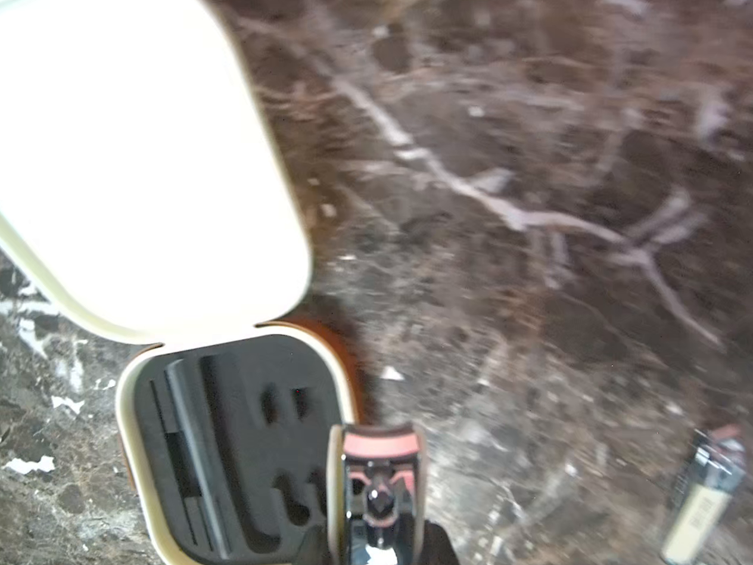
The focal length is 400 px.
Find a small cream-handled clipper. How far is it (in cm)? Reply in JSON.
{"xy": [376, 472], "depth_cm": 7.7}
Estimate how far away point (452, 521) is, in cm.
18.1
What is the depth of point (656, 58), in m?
0.141
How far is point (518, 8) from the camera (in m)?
0.146
